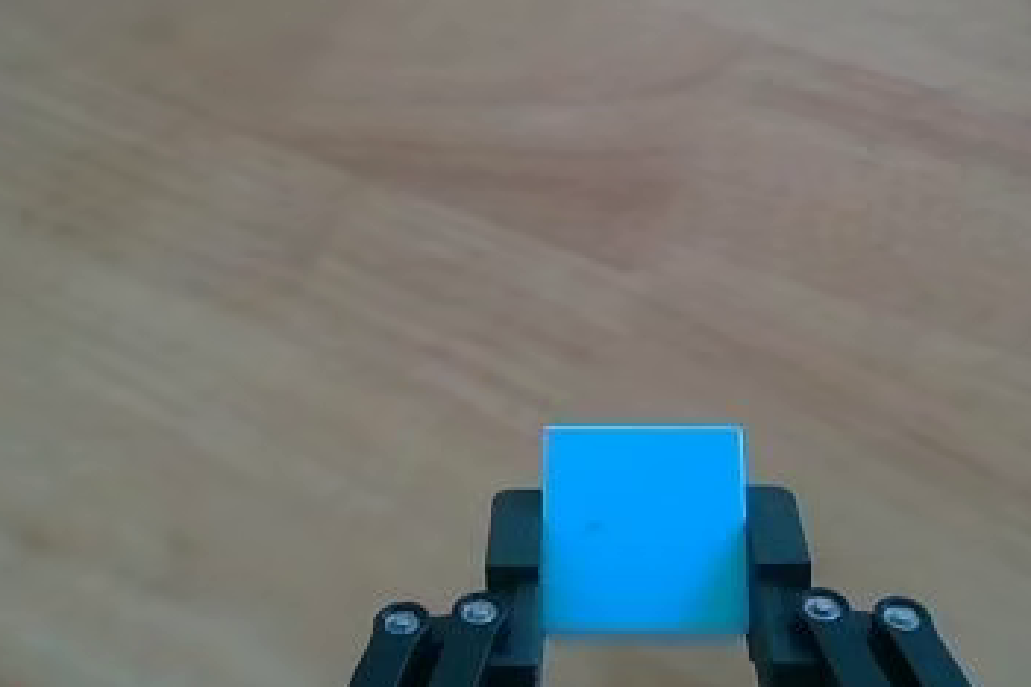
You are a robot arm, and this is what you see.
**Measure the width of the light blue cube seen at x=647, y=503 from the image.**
2.9 cm

